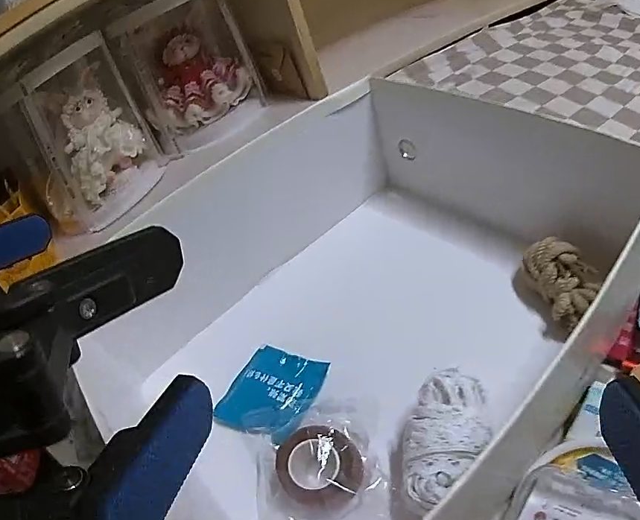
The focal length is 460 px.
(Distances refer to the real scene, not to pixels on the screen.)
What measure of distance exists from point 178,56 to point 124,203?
222 mm

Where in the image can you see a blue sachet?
[274,392]

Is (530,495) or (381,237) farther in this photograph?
(381,237)

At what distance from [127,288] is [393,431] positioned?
0.204m

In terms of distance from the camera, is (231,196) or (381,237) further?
(381,237)

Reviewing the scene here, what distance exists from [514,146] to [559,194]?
46 mm

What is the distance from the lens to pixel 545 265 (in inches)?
10.95

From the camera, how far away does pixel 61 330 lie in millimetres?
87

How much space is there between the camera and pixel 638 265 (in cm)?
20.8

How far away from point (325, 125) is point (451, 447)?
26.6 cm

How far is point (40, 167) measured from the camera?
520 mm

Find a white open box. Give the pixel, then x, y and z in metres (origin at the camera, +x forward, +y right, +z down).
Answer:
(516, 168), at (0.304, 0.140, -0.066)

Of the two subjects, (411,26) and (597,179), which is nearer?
(597,179)

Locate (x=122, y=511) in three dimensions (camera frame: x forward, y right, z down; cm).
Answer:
(7.2, -3.9, 4.6)

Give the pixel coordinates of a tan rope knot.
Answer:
(561, 284)

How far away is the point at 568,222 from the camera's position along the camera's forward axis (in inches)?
11.43

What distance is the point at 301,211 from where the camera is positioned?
0.390m

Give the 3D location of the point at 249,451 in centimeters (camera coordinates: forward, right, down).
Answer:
(28.3, -5.0, 12.4)

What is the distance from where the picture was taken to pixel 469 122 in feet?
1.039

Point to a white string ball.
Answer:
(445, 433)

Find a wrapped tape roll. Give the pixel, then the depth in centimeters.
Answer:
(322,463), 23.4 centimeters

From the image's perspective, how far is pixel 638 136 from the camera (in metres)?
0.412
